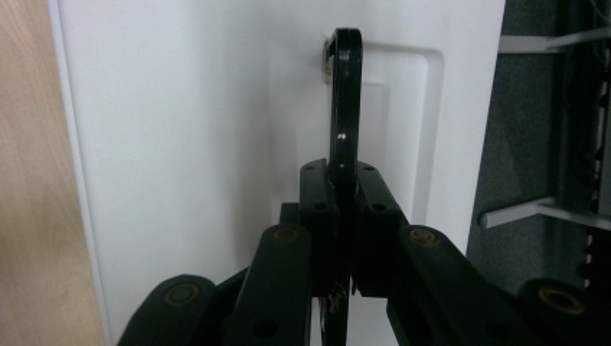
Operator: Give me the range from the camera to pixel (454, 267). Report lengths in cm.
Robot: Looks like 6.3cm.
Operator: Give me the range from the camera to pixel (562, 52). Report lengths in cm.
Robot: Looks like 138.2cm.
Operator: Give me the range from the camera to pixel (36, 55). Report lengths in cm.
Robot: Looks like 24.0cm.
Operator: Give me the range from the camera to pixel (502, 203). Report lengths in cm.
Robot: Looks like 139.6cm.
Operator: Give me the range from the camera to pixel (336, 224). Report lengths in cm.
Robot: Looks like 8.0cm.
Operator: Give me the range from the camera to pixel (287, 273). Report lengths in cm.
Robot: Looks like 6.2cm.
